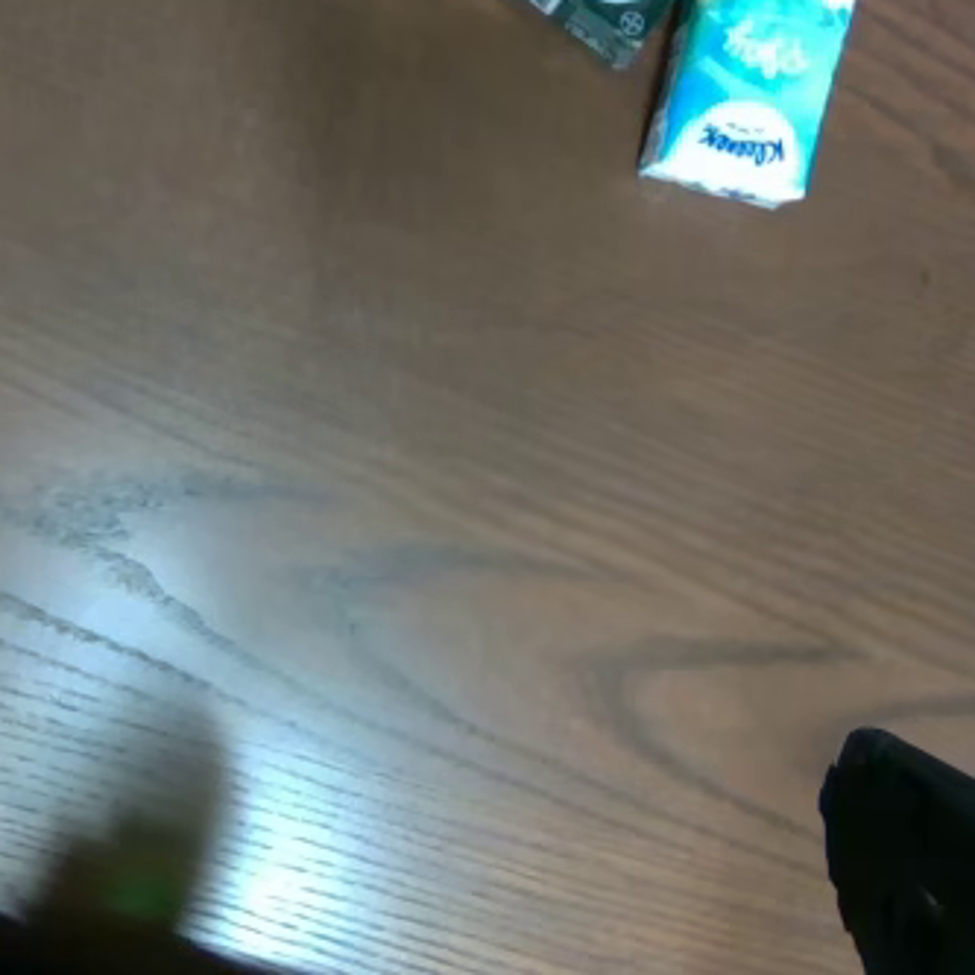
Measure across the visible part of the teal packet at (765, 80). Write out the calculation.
Physical span ≈ 5.1 cm
Edge pixels: (677, 58), (828, 97)
Span in the image = √((828 − 677)² + (97 − 58)²) = 156 px
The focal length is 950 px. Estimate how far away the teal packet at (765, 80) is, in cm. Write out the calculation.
Distance from the camera = focal length × physical span / span in the image = 950 × 5.1 / 156 = 31.1 cm
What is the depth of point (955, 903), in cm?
7.2
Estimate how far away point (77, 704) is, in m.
0.349
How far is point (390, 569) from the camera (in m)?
0.355
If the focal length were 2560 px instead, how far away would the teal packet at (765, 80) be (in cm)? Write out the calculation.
Distance from the camera = focal length × physical span / span in the image = 2560 × 5.1 / 156 = 83.7 cm
